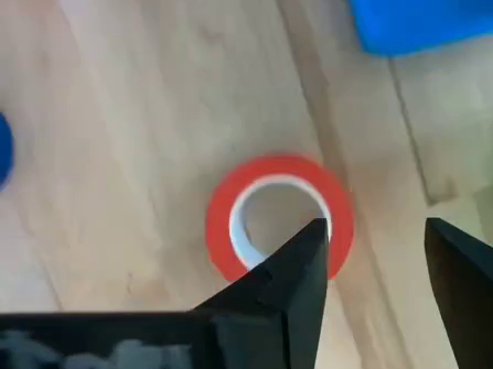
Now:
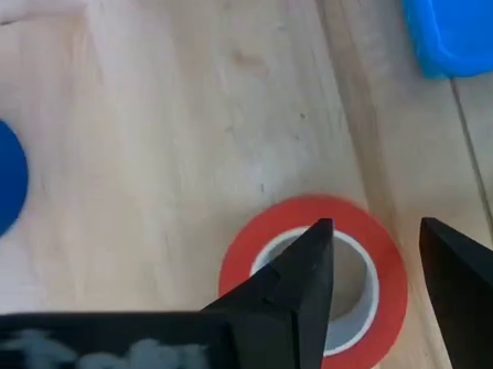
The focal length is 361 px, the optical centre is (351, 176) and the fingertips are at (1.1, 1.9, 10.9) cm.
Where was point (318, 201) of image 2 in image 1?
[281, 158]
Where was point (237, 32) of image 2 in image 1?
[204, 13]
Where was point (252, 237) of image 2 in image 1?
[229, 189]
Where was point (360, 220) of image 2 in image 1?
[316, 171]
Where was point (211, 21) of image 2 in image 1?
[178, 2]
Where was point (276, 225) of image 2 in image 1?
[247, 180]
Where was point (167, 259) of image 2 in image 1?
[154, 213]
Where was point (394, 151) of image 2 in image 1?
[342, 113]
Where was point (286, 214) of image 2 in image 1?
[255, 170]
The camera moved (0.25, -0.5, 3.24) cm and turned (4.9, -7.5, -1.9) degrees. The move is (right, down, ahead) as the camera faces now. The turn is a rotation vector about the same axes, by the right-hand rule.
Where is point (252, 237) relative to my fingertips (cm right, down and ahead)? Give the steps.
Match in image 1: (229, 189)
Lens distortion: small
Corrected for the turn = (229, 189) rotated by (-4.9, 7.5, 1.9) degrees = (278, 216)
Disparity in x = 278 - 252 = 26 px
Pixels from centre = 278 - 351 = -73 px
Depth = (focal length · move right - pixels from centre · move ahead) / disparity = (361 · 0.25 - (-73) · 3.24) / 26 = (90.25 - (-236.52)) / 26 = 326.77 / 26 = 12.6 cm
Right of the camera = (x - centre x) · depth / focal length = (252 - 351) · 12.6 / 361 = -3.5 cm
Down from the camera = (y - centre y) · depth / focal length = (237 - 176) · 12.6 / 361 = 2.1 cm
Offset = (right, down, depth) - fingertips = (-3.5, 2.1, 12.6) - (1.1, 1.9, 10.9) = (-4.6, 0.2, 1.7) cm
Between the fingers? maybe
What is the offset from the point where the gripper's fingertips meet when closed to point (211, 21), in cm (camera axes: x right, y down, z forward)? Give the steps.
Match in image 1: (178, 2)
Lens distortion: small
Corrected for the turn = (178, 2) rotated by (-4.9, 7.5, 1.9) degrees = (243, 42)
Disparity in x = 243 - 211 = 32 px
Pixels from centre = 243 - 351 = -108 px
Depth = (focal length · move right - pixels from centre · move ahead) / disparity = (361 · 0.25 - (-108) · 3.24) / 32 = (90.25 - (-349.92)) / 32 = 440.17 / 32 = 13.8 cm
Right of the camera = (x - centre x) · depth / focal length = (211 - 351) · 13.8 / 361 = -5.4 cm
Down from the camera = (y - centre y) · depth / focal length = (21 - 176) · 13.8 / 361 = -5.9 cm
Offset = (right, down, depth) - fingertips = (-5.4, -5.9, 13.8) - (1.1, 1.9, 10.9) = (-6.5, -7.8, 2.9) cm
Between the fingers? no
